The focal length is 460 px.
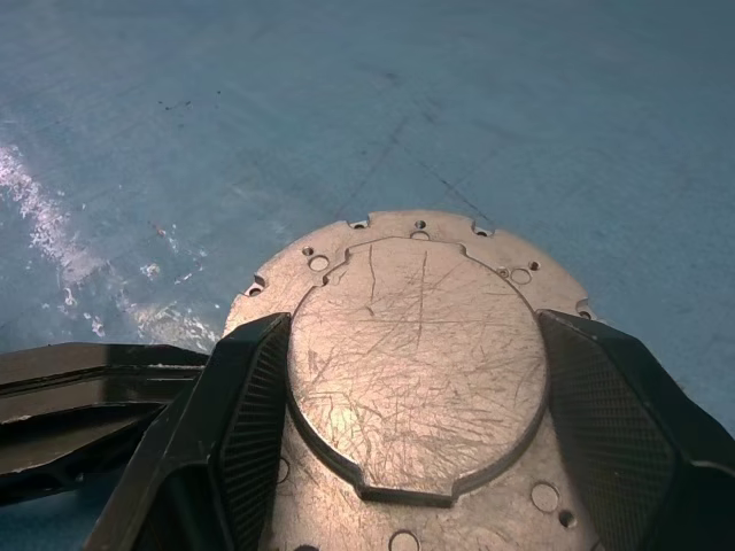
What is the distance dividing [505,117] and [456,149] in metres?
0.040

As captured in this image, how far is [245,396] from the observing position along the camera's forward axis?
7.3 cm

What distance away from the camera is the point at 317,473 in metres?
0.086

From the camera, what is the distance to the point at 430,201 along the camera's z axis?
19.7cm

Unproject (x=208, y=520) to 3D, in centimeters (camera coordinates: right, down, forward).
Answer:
(-2.2, 3.4, 6.3)

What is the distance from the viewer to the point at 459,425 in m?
0.087

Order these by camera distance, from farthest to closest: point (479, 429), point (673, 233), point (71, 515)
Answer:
point (673, 233) → point (71, 515) → point (479, 429)

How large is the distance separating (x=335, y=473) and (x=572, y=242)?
0.458ft

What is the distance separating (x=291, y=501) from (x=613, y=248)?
15.6 centimetres

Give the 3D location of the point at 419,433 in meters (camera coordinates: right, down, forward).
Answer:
(0.010, 0.029, 0.086)

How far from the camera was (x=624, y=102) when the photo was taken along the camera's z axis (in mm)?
245

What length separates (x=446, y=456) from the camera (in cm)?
8.3

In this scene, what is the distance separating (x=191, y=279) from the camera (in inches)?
6.66

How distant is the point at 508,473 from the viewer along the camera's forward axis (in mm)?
85

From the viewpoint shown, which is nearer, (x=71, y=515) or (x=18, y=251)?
(x=71, y=515)

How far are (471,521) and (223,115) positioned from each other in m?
0.214

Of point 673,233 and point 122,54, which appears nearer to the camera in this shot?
point 673,233

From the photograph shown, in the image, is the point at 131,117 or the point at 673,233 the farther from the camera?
the point at 131,117

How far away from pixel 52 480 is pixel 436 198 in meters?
0.162

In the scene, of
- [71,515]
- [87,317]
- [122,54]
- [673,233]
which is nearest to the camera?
[71,515]

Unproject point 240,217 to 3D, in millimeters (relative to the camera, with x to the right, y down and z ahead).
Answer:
(-51, -24, 190)

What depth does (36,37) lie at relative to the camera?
28.3cm

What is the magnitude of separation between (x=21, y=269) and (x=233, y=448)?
15.5 cm
